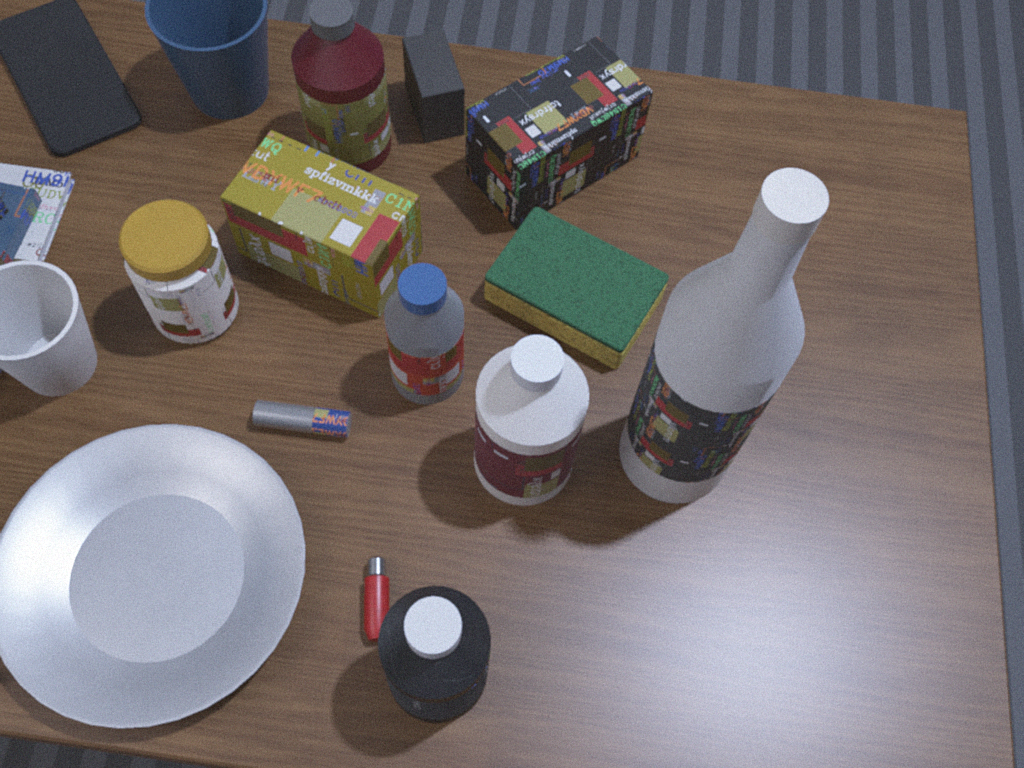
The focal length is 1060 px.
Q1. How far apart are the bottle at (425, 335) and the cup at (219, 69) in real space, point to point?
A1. Approximately 0.288 m.

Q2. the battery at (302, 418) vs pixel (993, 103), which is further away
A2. Pixel (993, 103), I'd say.

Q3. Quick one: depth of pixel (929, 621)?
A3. About 0.696 m.

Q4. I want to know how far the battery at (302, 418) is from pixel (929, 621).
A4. Just about 0.439 m.

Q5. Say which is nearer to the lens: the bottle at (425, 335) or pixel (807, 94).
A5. That's the bottle at (425, 335).

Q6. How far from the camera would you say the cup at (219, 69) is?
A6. 0.788 m, roughly.

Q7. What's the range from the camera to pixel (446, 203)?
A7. I'd say 0.825 m.

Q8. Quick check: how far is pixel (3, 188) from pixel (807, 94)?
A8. It's about 0.643 m.

